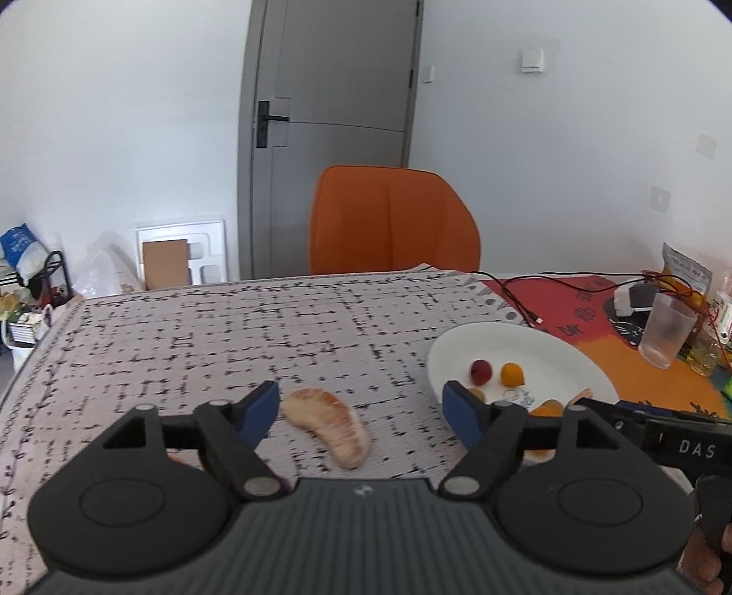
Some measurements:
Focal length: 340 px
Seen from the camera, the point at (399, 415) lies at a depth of 0.289m.
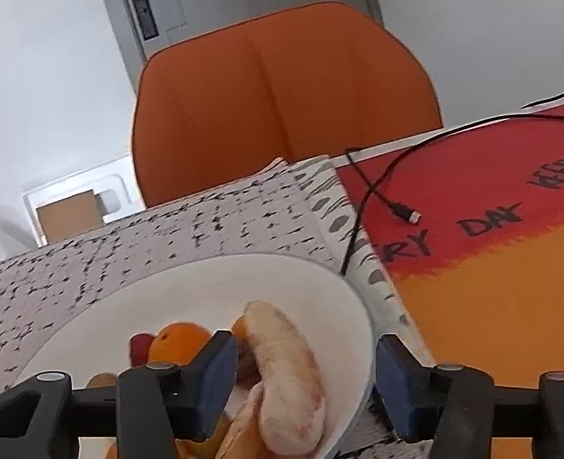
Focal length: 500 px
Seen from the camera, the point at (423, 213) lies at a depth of 0.387m.
